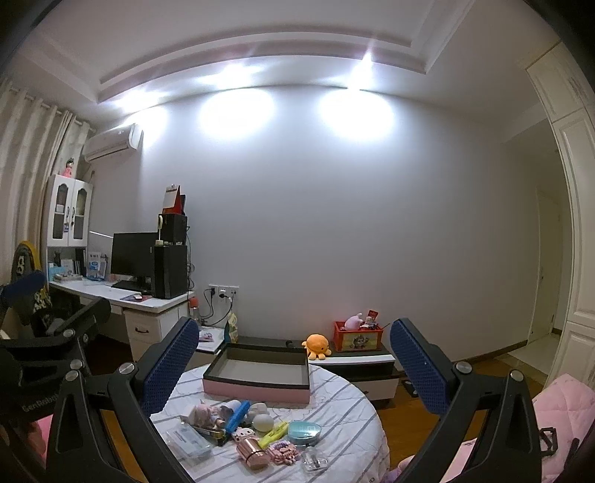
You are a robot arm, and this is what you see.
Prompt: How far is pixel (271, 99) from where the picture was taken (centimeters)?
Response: 161.7 centimeters

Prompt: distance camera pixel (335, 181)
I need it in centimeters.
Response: 161.3 centimeters

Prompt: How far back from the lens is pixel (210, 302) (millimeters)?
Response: 1638 millimeters

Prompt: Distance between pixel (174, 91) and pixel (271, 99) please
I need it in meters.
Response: 0.943 meters

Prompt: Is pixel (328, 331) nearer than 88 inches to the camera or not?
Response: yes

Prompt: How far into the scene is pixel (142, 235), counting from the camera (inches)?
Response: 59.3 inches

